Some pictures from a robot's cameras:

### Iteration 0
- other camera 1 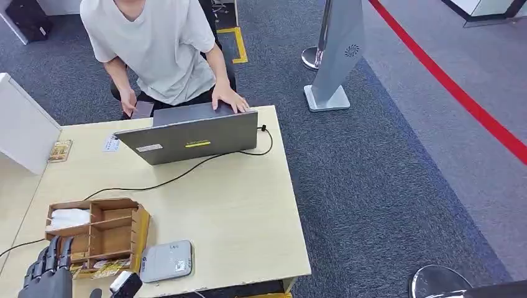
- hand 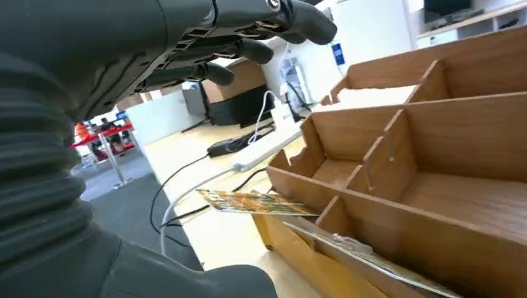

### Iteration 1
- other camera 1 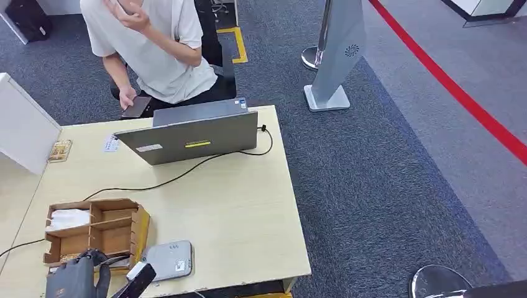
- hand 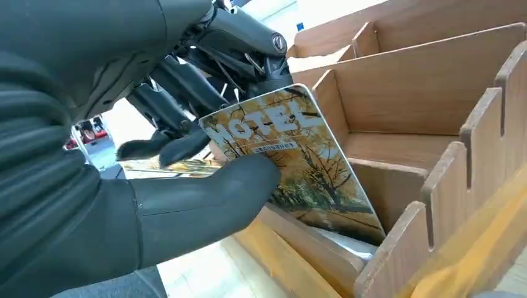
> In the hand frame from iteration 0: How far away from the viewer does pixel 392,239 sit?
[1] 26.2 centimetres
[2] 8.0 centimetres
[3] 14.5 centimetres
[3]
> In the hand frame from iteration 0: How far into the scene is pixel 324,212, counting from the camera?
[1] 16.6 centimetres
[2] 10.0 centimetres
[1]
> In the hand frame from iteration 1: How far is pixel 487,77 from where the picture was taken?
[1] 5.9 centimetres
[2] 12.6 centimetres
[2]
